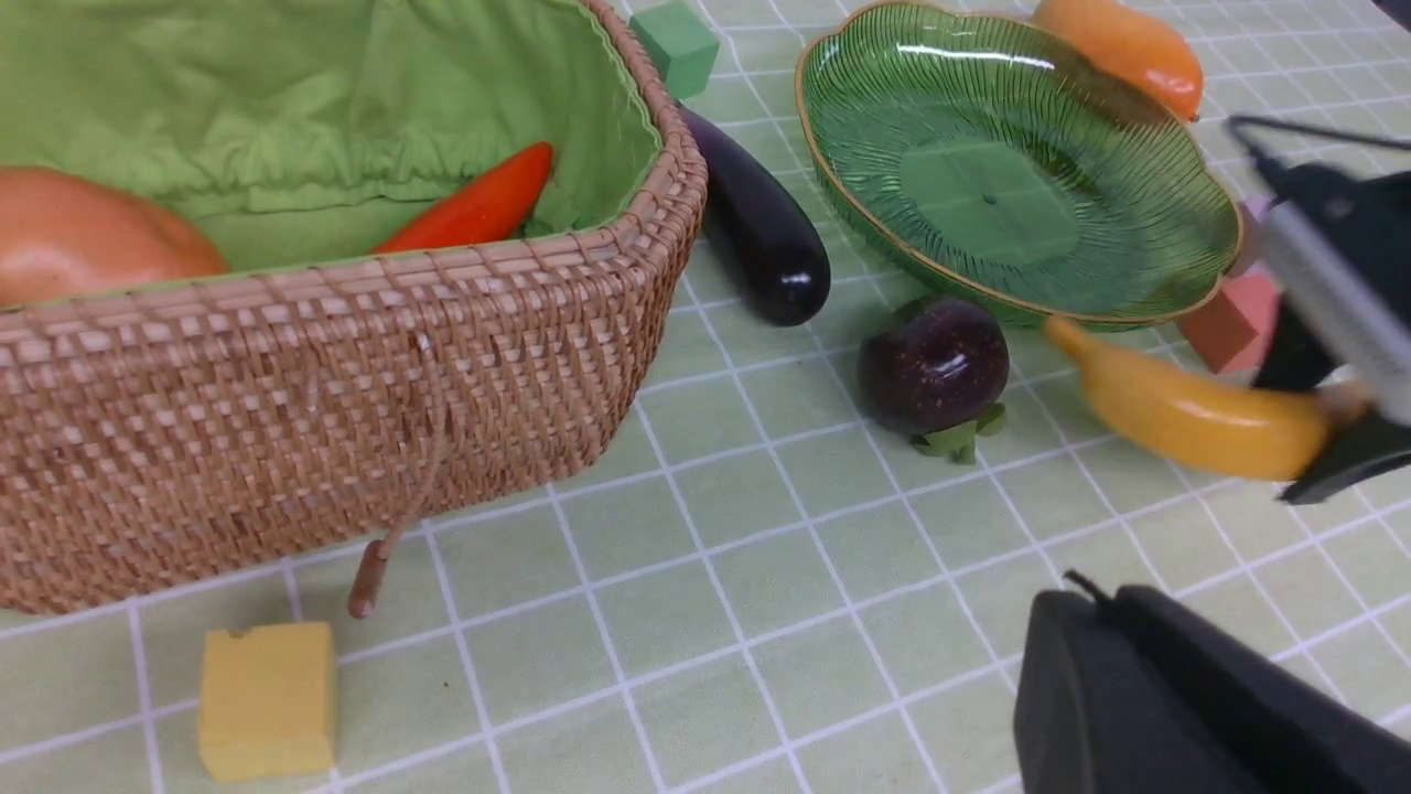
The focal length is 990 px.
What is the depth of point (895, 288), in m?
0.511
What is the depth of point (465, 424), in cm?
32.6
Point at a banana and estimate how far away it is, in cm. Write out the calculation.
Position in the image: (1191, 414)
Edge pixels: (1162, 457), (1189, 371)
Size in the image = √((1189 − 1162)² + (457 − 371)²) = 90 px
Physical size ≈ 3.5 cm
Distance = focal length × physical size ÷ size in the image = 990 × 3.5 ÷ 90 = 38.5 cm
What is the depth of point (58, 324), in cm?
24.0
